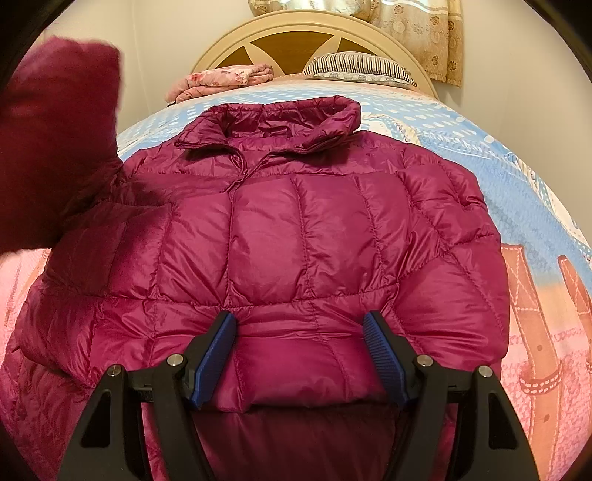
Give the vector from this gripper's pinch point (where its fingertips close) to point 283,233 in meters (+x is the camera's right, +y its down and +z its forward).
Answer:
(-0.009, -0.049, 0.004)

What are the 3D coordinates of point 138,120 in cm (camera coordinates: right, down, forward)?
(-148.7, -125.9, 144.8)

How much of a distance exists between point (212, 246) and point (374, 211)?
0.343 feet

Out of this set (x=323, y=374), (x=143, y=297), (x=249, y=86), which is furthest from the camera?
(x=249, y=86)

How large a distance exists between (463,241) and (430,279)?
0.127 feet

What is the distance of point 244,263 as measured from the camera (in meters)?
0.125

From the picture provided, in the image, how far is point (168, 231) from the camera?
141mm

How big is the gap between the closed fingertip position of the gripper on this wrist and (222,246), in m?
0.062

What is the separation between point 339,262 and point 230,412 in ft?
0.314

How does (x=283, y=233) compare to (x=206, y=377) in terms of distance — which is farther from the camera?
(x=283, y=233)

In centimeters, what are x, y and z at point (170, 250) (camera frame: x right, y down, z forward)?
(-8.2, -0.3, 13.0)

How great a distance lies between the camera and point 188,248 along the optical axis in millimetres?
131

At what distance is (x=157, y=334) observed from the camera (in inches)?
4.06

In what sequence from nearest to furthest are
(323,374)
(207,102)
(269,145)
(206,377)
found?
(206,377)
(323,374)
(269,145)
(207,102)

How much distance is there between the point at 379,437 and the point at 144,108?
2.533 metres

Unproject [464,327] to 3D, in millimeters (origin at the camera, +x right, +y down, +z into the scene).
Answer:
(82, 36, 87)

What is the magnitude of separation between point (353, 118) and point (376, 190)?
9.4 centimetres

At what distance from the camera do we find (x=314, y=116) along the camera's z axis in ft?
0.880

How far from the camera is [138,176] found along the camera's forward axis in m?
0.215

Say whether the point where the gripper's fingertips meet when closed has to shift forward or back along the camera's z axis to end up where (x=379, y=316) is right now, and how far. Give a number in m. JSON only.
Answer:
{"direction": "back", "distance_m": 0.028}

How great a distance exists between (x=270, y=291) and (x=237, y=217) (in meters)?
0.057

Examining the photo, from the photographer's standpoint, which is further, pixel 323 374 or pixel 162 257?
pixel 162 257

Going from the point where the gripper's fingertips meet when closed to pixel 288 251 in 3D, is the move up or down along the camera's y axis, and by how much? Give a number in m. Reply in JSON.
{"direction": "up", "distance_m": 0.039}

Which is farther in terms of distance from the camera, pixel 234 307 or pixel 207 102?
pixel 207 102

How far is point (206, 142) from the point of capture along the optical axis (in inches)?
8.82

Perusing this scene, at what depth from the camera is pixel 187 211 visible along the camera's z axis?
151 millimetres

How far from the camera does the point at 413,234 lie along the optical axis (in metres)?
0.132
